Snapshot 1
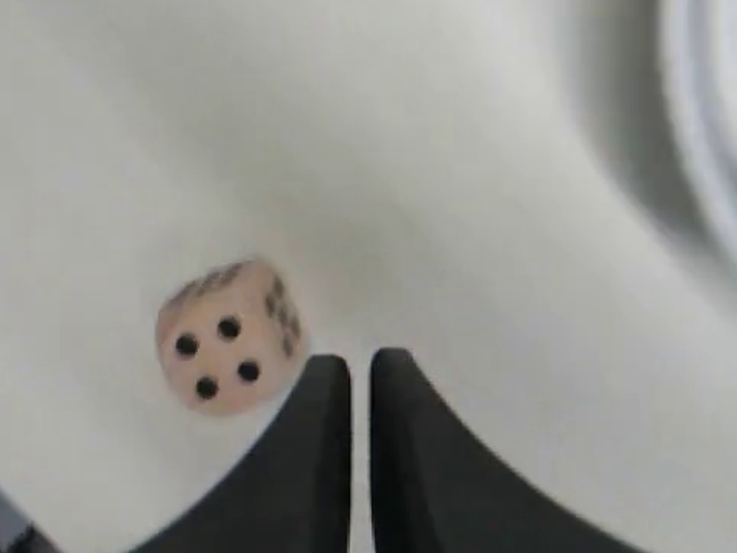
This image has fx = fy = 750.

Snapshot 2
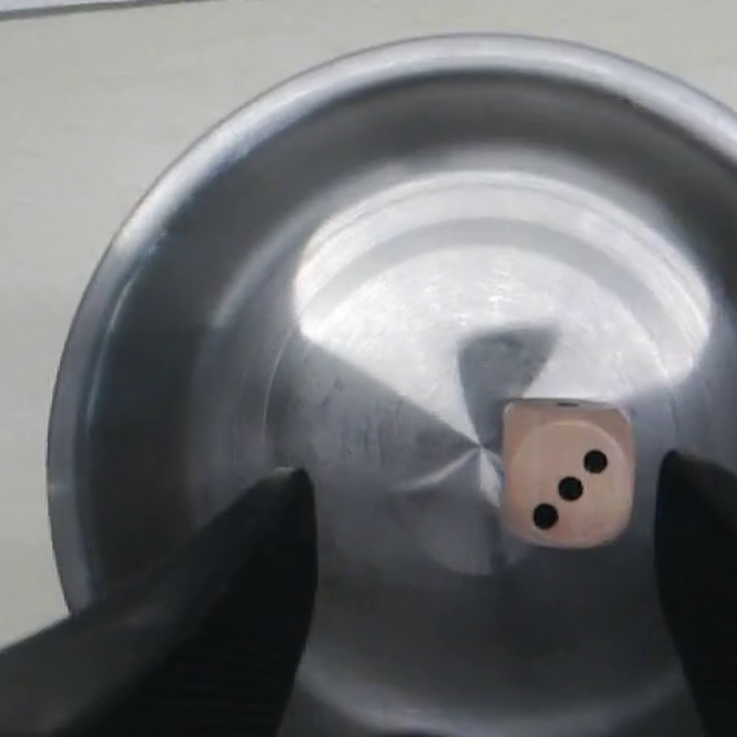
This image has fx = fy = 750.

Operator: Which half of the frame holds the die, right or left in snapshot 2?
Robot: Right.
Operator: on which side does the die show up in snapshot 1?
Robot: Left.
